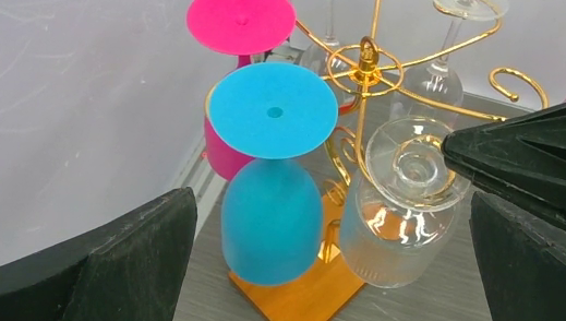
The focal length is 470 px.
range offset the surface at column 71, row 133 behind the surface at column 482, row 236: 331 millimeters
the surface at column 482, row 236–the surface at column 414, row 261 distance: 150 millimeters
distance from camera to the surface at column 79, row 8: 423 millimeters
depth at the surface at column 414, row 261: 275 millimeters
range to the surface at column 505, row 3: 356 millimeters
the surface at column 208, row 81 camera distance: 722 millimeters
